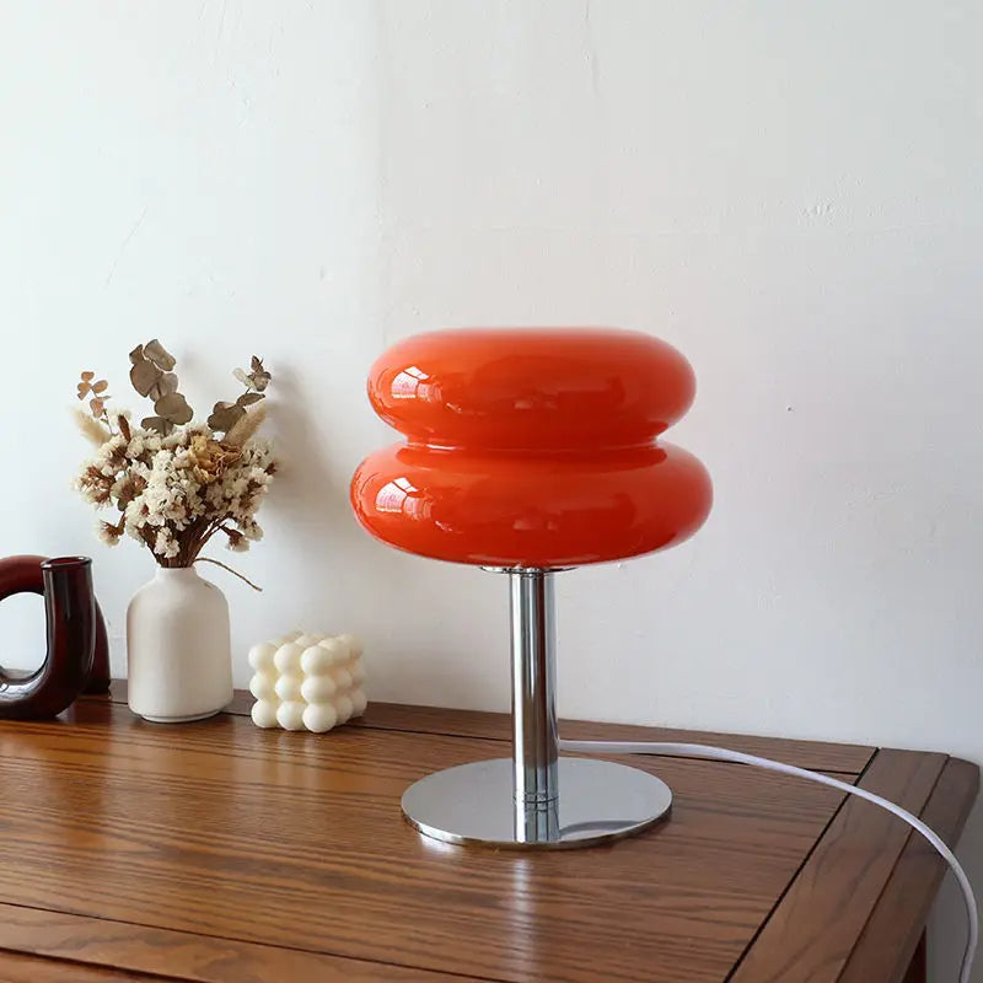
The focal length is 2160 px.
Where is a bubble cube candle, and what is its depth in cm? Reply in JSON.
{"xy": [307, 681], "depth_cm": 155.8}
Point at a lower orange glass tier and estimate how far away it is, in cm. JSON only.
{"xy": [531, 503], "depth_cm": 129.8}
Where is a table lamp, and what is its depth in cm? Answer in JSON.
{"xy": [528, 520], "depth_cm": 129.8}
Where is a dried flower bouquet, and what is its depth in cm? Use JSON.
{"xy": [176, 462], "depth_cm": 158.5}
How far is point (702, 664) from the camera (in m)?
1.552
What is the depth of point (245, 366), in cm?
166.7
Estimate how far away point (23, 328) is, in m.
1.751
